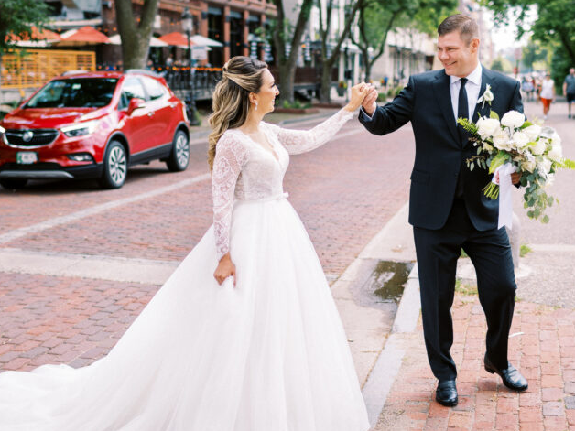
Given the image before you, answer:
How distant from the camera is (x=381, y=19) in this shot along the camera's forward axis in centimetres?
6043

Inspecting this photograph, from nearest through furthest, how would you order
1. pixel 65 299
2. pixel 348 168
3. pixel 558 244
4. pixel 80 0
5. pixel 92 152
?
1. pixel 65 299
2. pixel 558 244
3. pixel 92 152
4. pixel 348 168
5. pixel 80 0

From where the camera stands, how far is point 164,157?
606 inches

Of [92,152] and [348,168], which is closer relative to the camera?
[92,152]

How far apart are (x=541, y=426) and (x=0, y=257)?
19.0 ft

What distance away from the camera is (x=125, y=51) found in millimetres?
21165

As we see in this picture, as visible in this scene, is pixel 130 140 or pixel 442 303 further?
pixel 130 140

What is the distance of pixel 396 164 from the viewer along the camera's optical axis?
17285 millimetres

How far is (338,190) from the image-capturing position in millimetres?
13281

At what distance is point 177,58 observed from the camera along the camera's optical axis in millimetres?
42391

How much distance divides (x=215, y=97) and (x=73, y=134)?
9.42 meters

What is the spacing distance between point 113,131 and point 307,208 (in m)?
3.75

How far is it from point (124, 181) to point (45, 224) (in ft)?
14.1

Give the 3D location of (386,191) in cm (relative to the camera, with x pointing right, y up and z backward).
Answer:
(155, 37, -1316)

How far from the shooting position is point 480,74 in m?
4.46

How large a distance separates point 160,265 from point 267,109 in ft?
13.6

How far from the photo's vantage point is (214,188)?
12.6 ft

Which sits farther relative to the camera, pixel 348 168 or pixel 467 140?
pixel 348 168

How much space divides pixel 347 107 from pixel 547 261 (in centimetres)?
410

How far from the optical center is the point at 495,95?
4.51 metres

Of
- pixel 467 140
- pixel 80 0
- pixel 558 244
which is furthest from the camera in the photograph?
pixel 80 0

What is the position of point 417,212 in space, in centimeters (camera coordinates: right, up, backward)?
(70, 1, -452)

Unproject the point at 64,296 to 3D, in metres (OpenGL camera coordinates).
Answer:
(-1.83, -0.67, -6.91)
